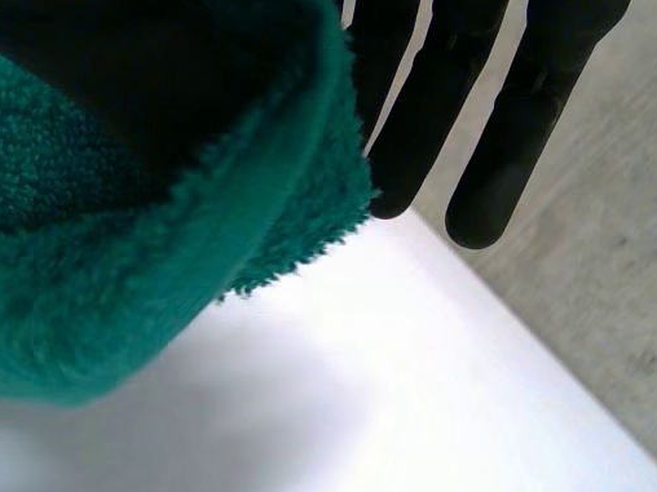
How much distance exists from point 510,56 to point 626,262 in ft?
0.973

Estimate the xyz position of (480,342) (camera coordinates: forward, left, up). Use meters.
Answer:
(0.482, -0.142, -0.091)

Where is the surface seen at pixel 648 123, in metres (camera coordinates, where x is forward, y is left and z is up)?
(0.577, -0.364, 0.140)

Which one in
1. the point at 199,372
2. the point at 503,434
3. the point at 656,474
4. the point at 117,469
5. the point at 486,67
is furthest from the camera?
the point at 486,67

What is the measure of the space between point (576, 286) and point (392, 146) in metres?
0.551

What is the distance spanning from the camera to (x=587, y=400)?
57.1 cm

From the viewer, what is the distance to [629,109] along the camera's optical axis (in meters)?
0.588

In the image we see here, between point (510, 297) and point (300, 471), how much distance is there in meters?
0.501

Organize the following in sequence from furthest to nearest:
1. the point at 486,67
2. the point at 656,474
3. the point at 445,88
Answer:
1. the point at 486,67
2. the point at 656,474
3. the point at 445,88

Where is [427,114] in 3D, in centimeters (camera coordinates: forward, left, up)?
(14.5, -2.8, 3.8)

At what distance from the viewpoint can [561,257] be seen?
625mm

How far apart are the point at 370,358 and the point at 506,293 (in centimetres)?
39.2

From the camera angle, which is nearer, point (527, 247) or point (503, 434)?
point (503, 434)

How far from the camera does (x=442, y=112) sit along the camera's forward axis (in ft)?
0.478

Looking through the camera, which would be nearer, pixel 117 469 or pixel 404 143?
pixel 404 143

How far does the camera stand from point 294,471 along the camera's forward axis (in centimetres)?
21.9

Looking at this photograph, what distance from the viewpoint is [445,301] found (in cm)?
50.6

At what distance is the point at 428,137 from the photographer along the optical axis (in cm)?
14.6

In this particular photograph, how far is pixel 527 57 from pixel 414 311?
31.9cm

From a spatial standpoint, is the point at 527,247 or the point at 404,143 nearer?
the point at 404,143

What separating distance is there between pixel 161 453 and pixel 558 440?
1.153 feet

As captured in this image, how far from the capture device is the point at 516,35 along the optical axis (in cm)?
65.5

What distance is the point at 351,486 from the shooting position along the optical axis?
23.0 cm
